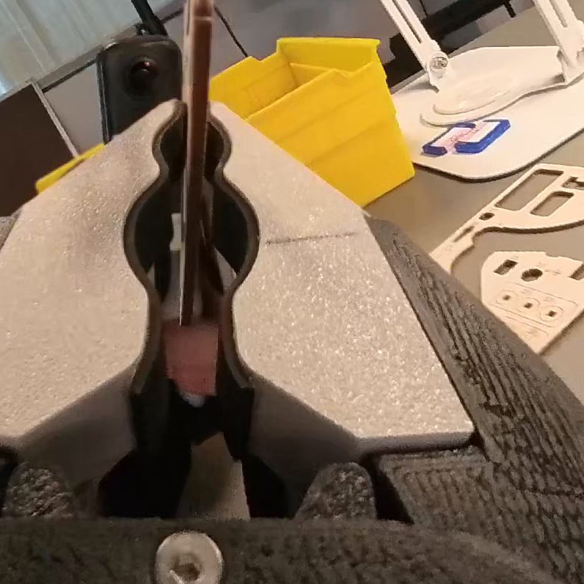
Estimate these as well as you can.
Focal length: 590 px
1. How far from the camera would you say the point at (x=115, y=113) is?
28.3 cm
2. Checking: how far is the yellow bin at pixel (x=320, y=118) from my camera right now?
37.7 cm
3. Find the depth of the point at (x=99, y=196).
9.5 cm
